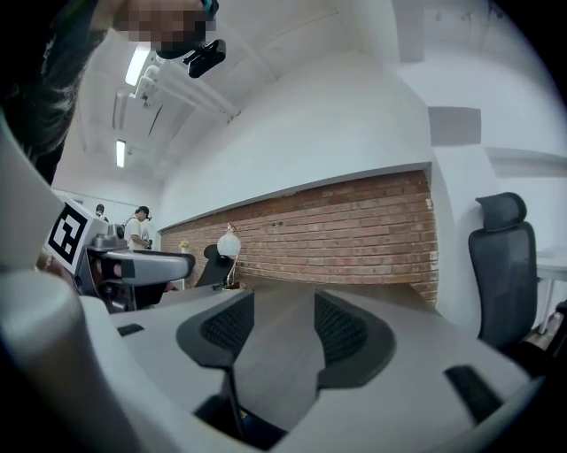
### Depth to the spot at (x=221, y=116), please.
1378mm

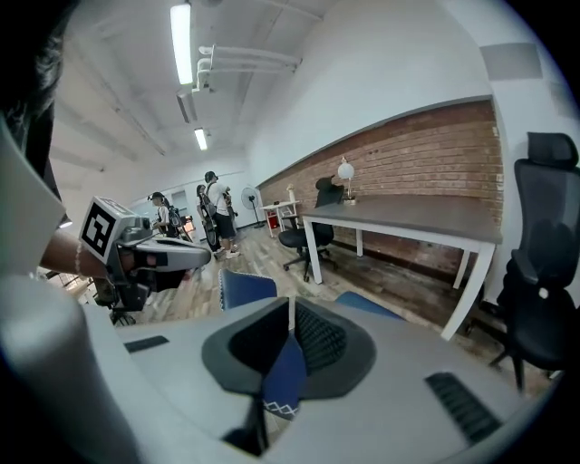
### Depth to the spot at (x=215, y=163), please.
3850mm

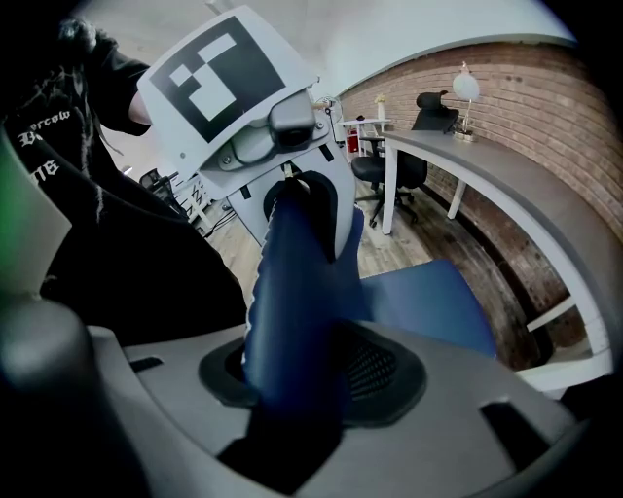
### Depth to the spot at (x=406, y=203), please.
1278mm

